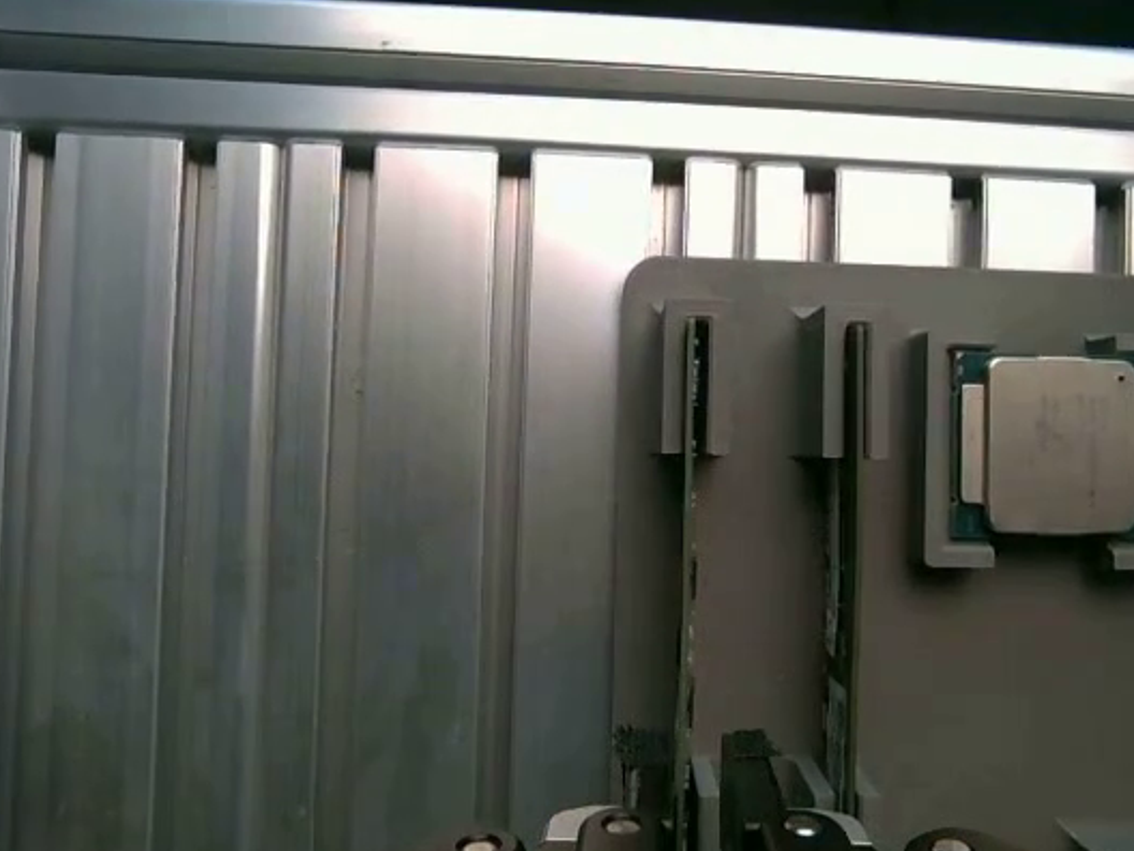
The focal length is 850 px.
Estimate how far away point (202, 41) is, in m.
0.212
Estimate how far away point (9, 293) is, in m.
0.209
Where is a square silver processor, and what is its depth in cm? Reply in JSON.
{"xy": [1059, 413], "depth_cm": 20.1}
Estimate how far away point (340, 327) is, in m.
0.216
